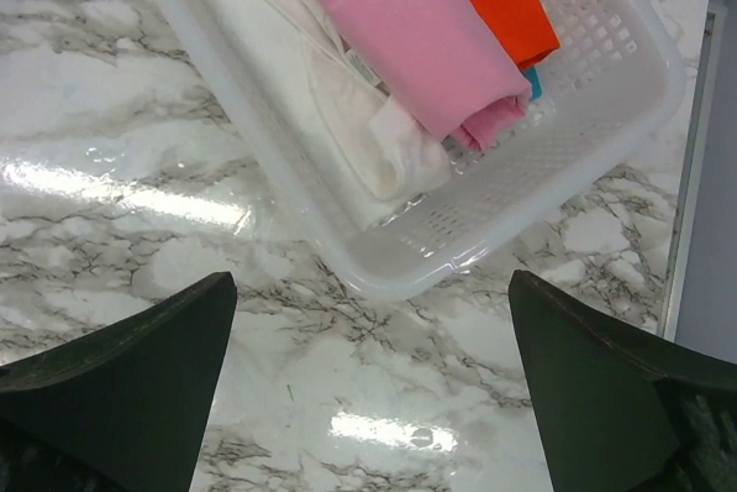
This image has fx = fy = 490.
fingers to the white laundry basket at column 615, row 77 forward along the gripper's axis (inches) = 8.5
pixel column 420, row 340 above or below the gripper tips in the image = below
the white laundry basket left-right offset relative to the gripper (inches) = right by 6.7
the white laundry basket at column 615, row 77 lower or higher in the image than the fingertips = higher
